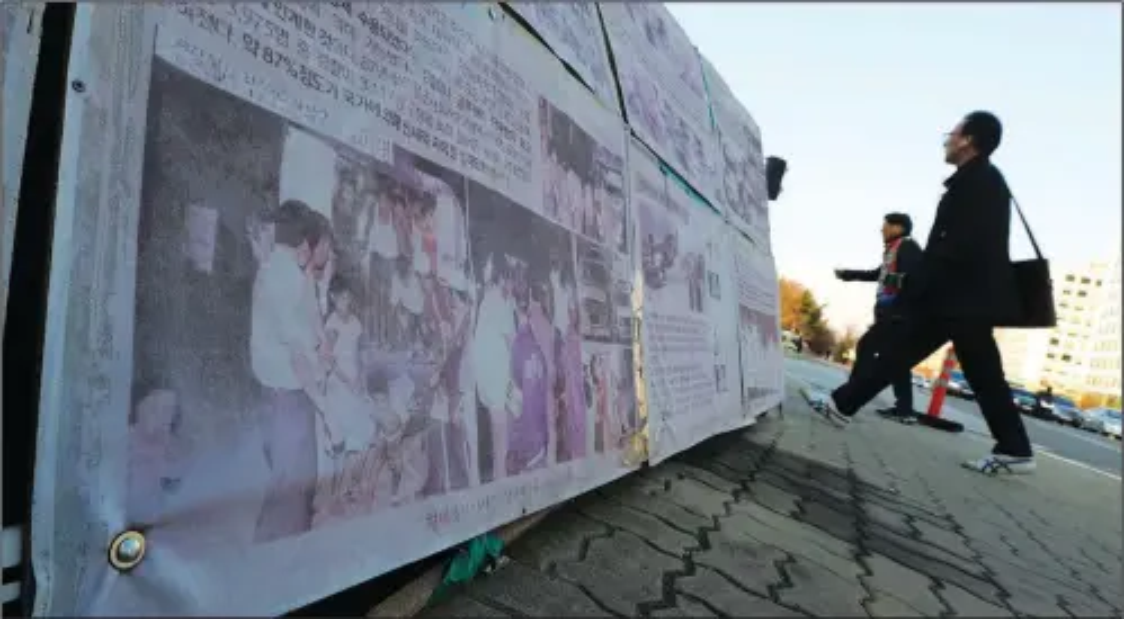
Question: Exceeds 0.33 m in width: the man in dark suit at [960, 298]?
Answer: yes

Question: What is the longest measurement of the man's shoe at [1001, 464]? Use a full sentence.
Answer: Lengthwise, the man's shoe at [1001, 464] comes in at around 0.34 m.

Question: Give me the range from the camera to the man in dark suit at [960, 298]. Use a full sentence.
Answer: The man in dark suit at [960, 298] lies at roughly 3.93 m from the camera.

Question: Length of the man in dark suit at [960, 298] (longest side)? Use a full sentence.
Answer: The true length of the man in dark suit at [960, 298], not its pixel size, is 1.57 m.

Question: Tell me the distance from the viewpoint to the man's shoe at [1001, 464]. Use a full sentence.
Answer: The camera is separated from the man's shoe at [1001, 464] by 4.07 m.

